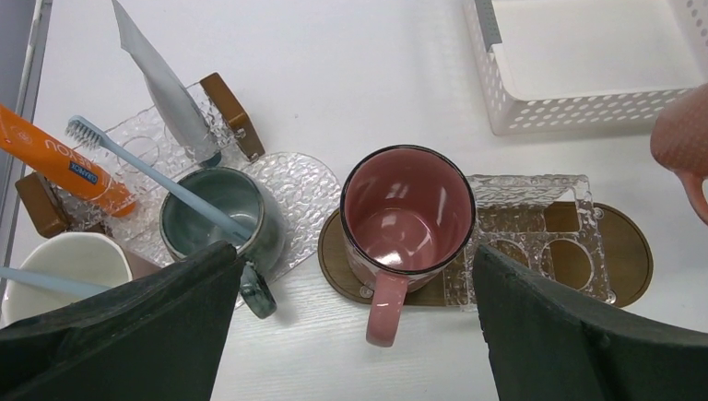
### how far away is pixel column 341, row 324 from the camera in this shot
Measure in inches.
14.4 inches

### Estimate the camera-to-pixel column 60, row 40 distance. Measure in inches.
19.0 inches

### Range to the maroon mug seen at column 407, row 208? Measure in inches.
13.9 inches

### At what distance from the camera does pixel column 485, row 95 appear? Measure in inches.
17.1 inches

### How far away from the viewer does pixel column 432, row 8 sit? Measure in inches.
19.4 inches

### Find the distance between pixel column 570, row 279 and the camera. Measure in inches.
10.8 inches

